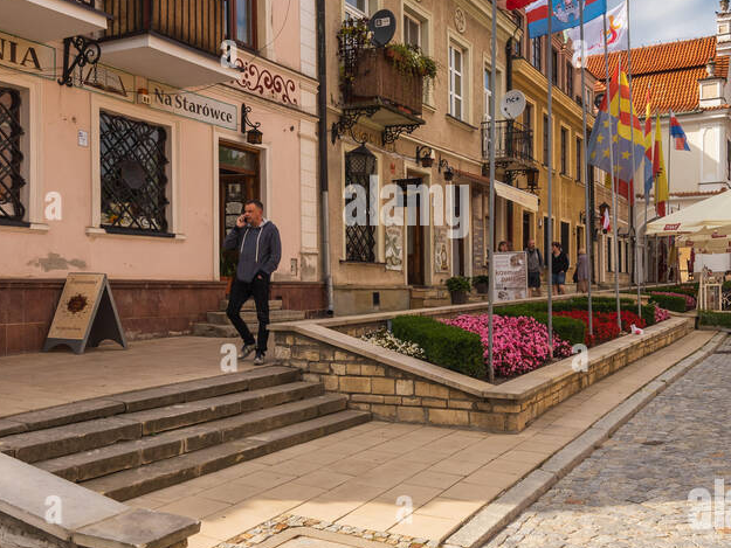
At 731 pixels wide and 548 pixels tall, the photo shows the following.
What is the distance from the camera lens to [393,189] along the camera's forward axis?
55.9 ft

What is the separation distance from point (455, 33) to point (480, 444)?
49.9 feet

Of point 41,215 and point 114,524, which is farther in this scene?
point 41,215

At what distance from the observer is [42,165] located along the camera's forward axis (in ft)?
32.4

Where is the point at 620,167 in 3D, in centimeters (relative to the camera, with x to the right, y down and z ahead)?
(581, -242, 1797)

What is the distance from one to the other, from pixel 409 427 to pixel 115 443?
299 centimetres

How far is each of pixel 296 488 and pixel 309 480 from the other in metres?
0.23

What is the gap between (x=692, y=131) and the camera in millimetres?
45245

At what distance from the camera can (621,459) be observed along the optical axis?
6.50 metres

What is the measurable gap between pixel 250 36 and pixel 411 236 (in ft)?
20.3

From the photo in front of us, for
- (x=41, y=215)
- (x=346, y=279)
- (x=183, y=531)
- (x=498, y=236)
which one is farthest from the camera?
(x=498, y=236)

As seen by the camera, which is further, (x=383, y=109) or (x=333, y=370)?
(x=383, y=109)

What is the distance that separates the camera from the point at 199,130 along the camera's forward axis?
484 inches

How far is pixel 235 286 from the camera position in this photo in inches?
343

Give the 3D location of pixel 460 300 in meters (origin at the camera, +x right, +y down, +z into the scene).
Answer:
(2.22, 0.62, 18.64)

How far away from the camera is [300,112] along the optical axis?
1437 centimetres

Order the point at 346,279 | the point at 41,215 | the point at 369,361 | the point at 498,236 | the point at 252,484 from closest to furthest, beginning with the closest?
the point at 252,484, the point at 369,361, the point at 41,215, the point at 346,279, the point at 498,236

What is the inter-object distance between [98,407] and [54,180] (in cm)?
496

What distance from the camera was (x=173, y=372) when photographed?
7823 millimetres

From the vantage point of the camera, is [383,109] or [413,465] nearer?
[413,465]

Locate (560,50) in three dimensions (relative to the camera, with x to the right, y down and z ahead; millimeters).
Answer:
(6852, -7819, 27686)

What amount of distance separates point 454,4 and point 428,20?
1.85m

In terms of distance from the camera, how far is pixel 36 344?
9.64 metres
